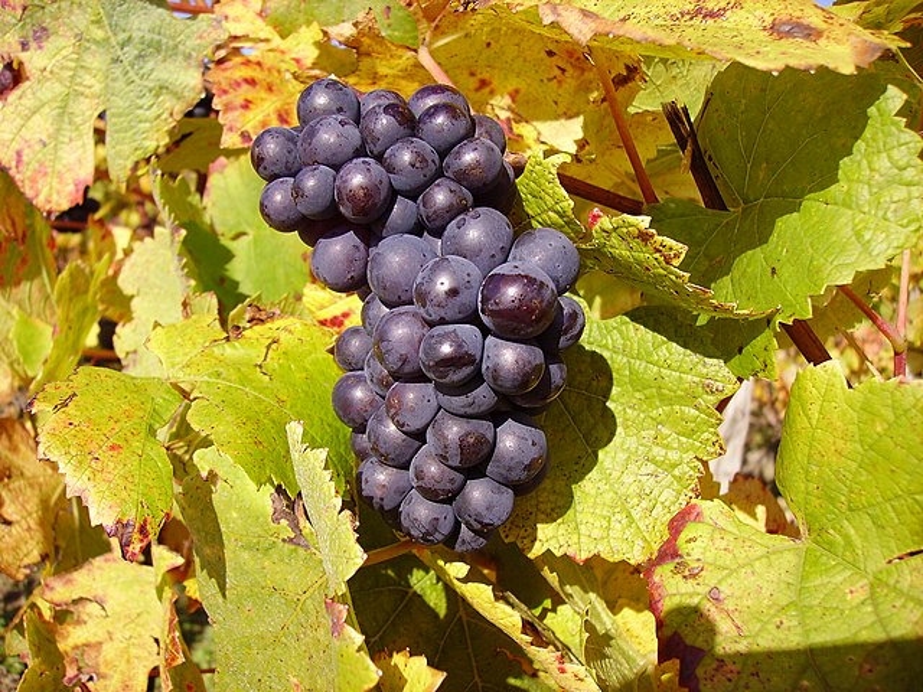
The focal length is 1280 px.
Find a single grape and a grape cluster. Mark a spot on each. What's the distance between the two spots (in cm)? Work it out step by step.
Single grape: pixel (517, 300), depth ≈ 23.0 cm
Grape cluster: pixel (429, 300), depth ≈ 23.6 cm
Gap across the image ≈ 1.6 cm
Depth gap = 23.6 - 23.0 = 0.6 cm
Total distance = sqrt(gap across the image^2 + depth gap^2) = sqrt(1.6^2 + 0.6^2) = 1.7 cm
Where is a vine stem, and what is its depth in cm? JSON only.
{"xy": [626, 136], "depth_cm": 28.1}
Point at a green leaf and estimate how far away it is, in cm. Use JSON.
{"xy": [625, 438], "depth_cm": 26.9}
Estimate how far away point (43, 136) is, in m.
0.328
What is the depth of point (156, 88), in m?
0.335
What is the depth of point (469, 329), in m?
0.237
